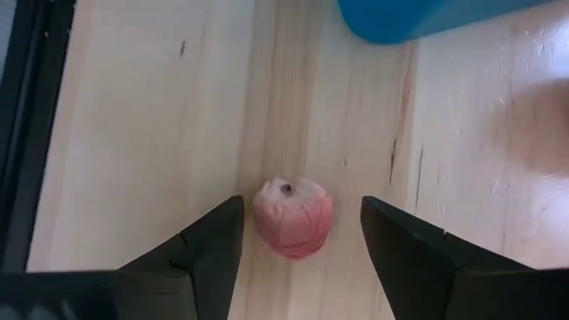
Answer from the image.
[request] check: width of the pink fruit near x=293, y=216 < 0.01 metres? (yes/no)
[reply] no
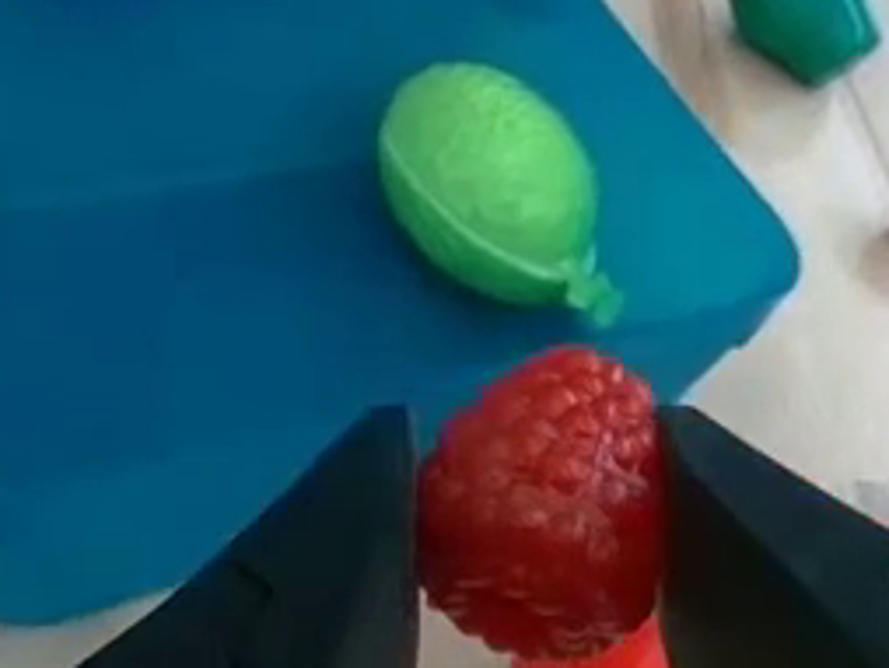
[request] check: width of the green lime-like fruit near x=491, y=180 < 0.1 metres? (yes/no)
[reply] yes
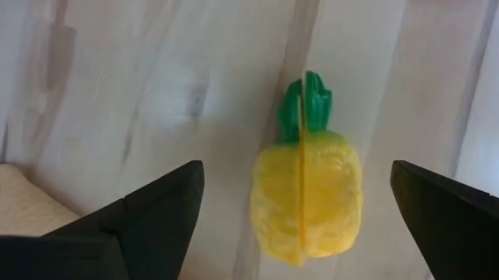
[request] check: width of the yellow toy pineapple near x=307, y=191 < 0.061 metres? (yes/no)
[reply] yes
